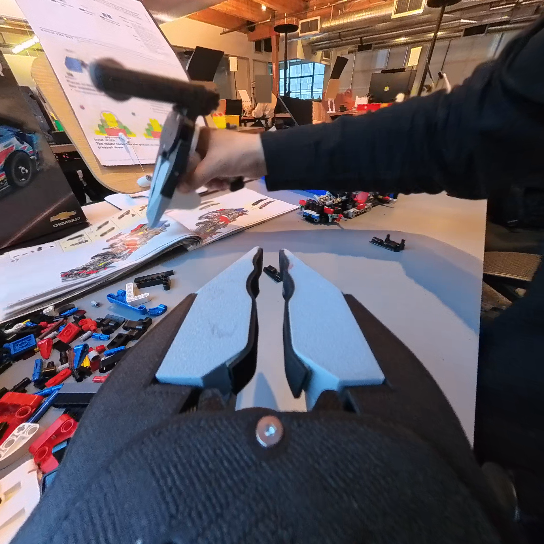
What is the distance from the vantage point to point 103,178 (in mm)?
409

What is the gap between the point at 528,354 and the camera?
0.175 meters

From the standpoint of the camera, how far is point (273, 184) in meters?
0.343

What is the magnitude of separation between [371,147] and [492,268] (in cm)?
25.6

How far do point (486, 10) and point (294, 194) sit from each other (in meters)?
7.678

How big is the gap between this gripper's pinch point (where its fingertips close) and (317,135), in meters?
0.244

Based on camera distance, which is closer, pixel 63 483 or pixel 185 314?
pixel 63 483

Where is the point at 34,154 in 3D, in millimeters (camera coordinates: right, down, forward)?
(-395, -196, 380)

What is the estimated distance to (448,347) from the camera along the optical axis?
0.211 m

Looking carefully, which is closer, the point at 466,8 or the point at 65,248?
the point at 65,248

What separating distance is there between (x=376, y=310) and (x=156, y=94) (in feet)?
1.097

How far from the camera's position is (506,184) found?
29.0 cm

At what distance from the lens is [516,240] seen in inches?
33.91

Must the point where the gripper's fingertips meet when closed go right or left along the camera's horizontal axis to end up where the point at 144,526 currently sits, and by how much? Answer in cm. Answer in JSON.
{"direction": "left", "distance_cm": 2.1}

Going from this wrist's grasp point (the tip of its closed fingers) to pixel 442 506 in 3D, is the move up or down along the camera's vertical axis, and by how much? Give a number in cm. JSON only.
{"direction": "down", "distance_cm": 5.6}

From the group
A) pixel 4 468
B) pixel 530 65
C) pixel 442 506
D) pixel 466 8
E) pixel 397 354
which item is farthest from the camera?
pixel 466 8

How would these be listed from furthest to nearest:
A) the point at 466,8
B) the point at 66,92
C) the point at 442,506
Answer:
the point at 466,8, the point at 66,92, the point at 442,506

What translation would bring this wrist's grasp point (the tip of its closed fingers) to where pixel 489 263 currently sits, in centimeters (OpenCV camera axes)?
(33.4, 0.2, 19.8)

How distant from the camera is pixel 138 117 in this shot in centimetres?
46.6

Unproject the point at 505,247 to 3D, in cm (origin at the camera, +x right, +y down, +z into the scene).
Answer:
(84.7, -8.8, 82.7)

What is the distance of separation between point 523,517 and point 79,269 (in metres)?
0.446

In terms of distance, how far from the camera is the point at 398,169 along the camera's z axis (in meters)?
0.317

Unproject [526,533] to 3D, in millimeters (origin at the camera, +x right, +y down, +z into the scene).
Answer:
(128, 132, 115)

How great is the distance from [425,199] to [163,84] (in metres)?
0.575

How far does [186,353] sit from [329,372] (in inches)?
1.71

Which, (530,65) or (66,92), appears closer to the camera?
(530,65)

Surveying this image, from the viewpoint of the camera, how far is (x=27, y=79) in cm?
347.1
